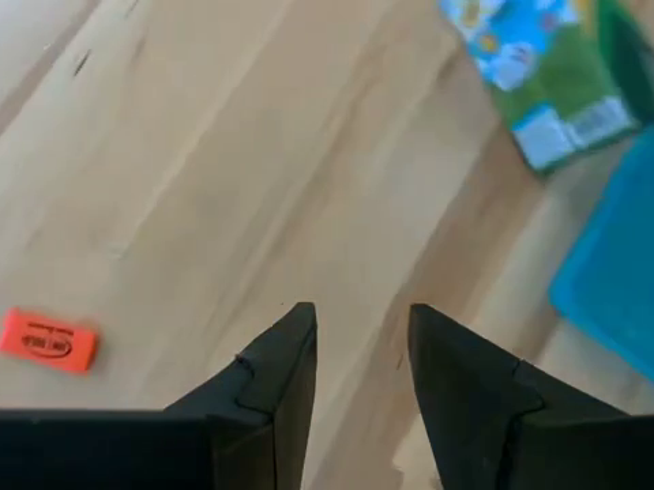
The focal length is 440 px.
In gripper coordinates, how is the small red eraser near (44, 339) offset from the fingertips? Left by 15.7 centimeters, down by 6.5 centimeters and forward by 9.8 centimeters.
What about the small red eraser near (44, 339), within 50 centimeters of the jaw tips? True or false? True.
